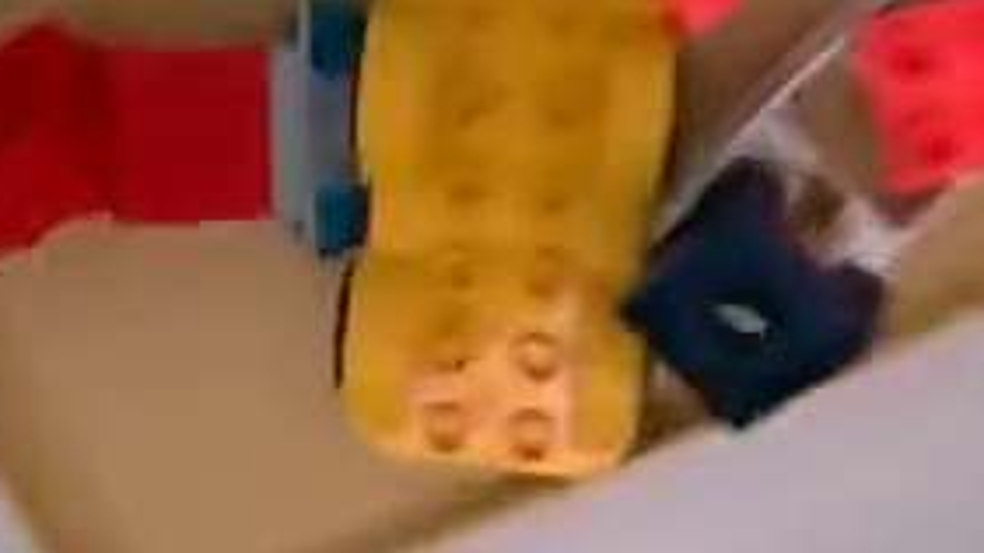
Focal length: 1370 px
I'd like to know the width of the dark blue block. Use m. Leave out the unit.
0.036

